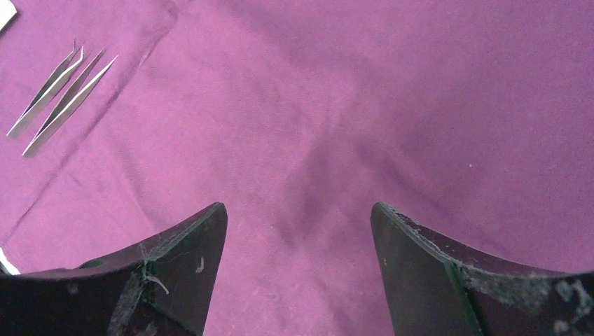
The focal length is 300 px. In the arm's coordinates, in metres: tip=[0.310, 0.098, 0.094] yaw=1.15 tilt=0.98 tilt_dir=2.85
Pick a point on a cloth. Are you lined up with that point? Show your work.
Cloth: at (295, 110)
Going straight down, the gripper lands at: (320, 205)
Error right in the image ≈ -0.019 m
Error up in the image ≈ 0.077 m
Image right, in the arm's axes = (cos(yaw), sin(yaw)) = (cos(1.15), sin(1.15)) = (0.408, 0.913)
Image up, in the arm's axes = (-sin(yaw), cos(yaw)) = (-0.913, 0.408)
Move = error right * image right + error up * image up = -0.019 * (0.408, 0.913) + 0.077 * (-0.913, 0.408) = (-0.078, 0.014) m
New position = tip + move = (0.310, 0.098) + (-0.078, 0.014) = (0.232, 0.112) m
Length of the move = sqrt((-0.078)^2 + 0.014^2) = 0.079 m
Lined up (within 0.02 m)? 0.079 >= 0.02, so no
